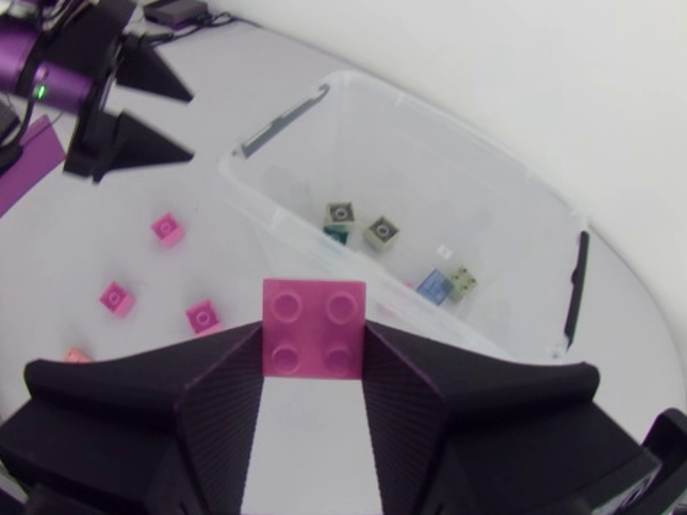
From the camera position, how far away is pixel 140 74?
21.5cm

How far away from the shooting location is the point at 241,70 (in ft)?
1.87

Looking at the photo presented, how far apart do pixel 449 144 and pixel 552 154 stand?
0.33 m

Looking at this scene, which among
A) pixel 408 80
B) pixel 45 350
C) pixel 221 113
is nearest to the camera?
pixel 45 350

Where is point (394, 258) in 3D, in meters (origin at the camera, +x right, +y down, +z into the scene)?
(0.062, 0.002, 0.401)

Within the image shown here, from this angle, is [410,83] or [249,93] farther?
[410,83]

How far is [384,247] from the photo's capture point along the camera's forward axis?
0.39 m

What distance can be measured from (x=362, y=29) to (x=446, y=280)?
1.665ft

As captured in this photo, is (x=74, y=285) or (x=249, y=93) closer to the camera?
(x=74, y=285)

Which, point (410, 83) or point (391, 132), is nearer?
point (391, 132)

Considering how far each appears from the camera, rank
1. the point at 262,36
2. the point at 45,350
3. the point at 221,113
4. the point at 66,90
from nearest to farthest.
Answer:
the point at 66,90 < the point at 45,350 < the point at 221,113 < the point at 262,36

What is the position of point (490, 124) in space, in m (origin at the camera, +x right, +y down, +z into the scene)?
(0.269, -0.236, 0.520)

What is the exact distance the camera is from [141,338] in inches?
12.35

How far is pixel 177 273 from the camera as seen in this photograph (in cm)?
35.7

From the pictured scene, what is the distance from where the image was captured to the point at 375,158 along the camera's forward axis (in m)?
0.35

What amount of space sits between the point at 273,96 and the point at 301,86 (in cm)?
6.1

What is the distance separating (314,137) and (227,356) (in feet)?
0.96

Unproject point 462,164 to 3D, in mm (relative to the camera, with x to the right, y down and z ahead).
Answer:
(117, -89, 299)

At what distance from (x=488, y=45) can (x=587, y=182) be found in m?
0.28

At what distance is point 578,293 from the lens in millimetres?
199

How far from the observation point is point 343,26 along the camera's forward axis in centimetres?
56.0

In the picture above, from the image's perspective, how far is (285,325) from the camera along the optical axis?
98 mm

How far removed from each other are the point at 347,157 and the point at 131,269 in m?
0.30
